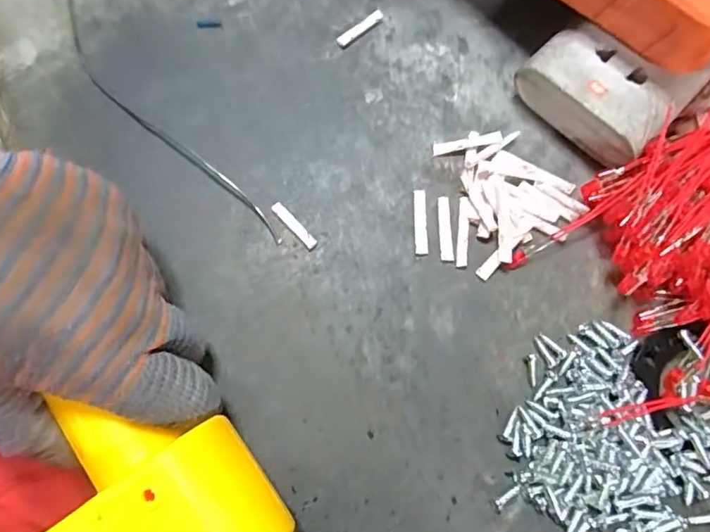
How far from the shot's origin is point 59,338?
15.8cm

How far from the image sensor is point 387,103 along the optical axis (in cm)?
25.4

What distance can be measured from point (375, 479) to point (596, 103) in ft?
0.58

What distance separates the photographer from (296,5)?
267 mm

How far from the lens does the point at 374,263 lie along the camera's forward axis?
0.24m

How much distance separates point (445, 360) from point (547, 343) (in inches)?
1.69

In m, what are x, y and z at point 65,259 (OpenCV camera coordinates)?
(-0.088, -0.002, 0.167)

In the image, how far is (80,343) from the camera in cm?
16.2

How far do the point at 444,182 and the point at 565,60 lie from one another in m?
0.07

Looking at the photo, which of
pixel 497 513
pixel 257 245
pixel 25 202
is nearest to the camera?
pixel 25 202

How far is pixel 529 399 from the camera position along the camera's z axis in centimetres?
22.0

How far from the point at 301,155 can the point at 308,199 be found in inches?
0.84

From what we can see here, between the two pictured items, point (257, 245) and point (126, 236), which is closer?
point (126, 236)

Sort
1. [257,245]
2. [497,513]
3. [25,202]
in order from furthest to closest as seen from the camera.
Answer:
[257,245] → [497,513] → [25,202]

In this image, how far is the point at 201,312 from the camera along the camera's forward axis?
23.3 centimetres

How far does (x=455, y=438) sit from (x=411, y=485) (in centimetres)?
2.5

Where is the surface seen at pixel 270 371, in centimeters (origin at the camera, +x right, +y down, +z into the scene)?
(-3.6, 4.5, 23.0)

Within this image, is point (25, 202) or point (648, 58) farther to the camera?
point (648, 58)

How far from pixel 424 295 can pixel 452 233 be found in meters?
0.03

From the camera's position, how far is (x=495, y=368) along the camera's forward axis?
225 mm

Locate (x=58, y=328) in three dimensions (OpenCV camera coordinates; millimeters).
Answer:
(-85, 18, 159)

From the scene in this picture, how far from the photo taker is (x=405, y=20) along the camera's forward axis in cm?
26.5
